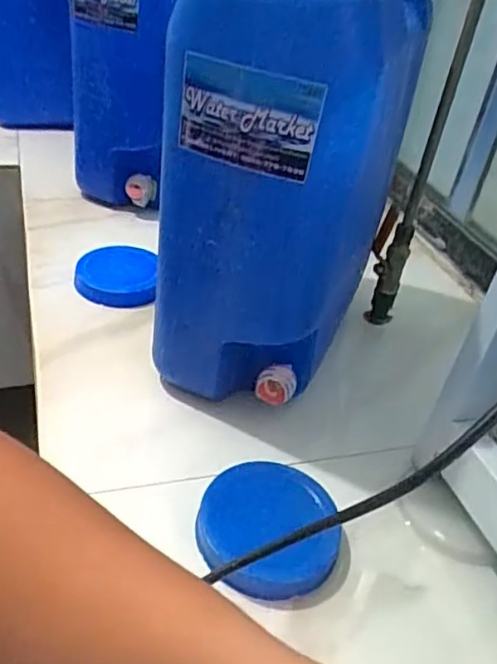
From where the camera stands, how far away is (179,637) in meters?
0.268

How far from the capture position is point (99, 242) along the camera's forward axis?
86.2cm

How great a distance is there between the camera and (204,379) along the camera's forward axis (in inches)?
25.05

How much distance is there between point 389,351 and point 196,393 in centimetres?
28.6

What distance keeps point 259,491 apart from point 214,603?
0.848 feet

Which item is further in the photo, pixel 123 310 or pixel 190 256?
pixel 123 310

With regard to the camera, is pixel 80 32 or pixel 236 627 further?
pixel 80 32

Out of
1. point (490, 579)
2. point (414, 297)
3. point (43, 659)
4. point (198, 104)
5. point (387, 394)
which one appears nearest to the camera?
point (43, 659)

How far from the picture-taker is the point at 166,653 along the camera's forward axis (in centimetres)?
26.4

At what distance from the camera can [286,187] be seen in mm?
480

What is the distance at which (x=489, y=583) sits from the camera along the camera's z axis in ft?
1.694

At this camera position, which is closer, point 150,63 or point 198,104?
point 198,104

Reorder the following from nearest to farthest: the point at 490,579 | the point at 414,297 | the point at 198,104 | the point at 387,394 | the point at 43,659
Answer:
the point at 43,659
the point at 198,104
the point at 490,579
the point at 387,394
the point at 414,297

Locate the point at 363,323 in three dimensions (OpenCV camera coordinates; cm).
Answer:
(15.1, -1.1, 83.0)

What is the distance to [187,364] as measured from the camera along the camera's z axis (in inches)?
25.23

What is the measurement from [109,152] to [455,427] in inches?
27.79

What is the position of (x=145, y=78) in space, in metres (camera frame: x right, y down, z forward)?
(-0.145, -0.353, 0.861)

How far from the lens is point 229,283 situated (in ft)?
1.845

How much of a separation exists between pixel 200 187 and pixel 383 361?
388 mm

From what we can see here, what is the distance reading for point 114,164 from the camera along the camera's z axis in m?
0.998

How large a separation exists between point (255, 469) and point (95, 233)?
485 millimetres

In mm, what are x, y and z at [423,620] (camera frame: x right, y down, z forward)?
(136, 226, 488)

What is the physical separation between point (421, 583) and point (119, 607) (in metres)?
0.324
